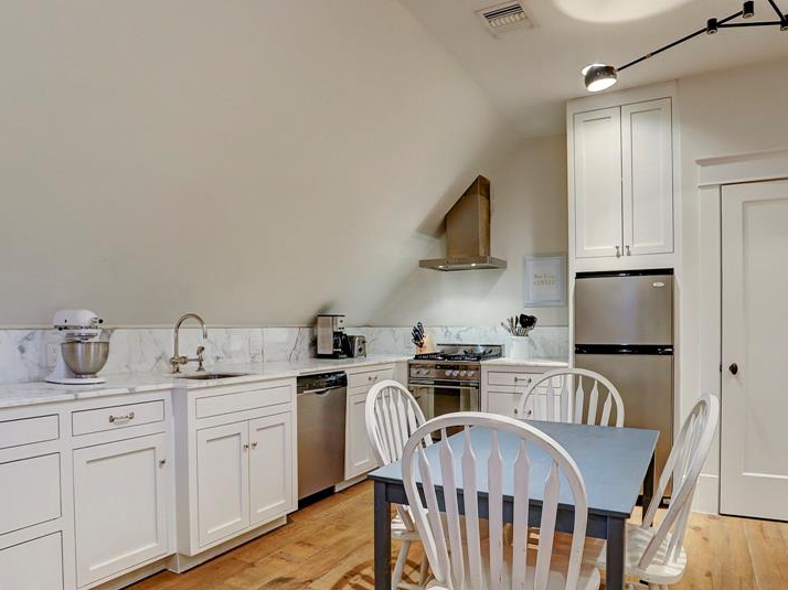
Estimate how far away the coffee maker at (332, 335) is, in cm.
444.5
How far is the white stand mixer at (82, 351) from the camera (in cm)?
258.6
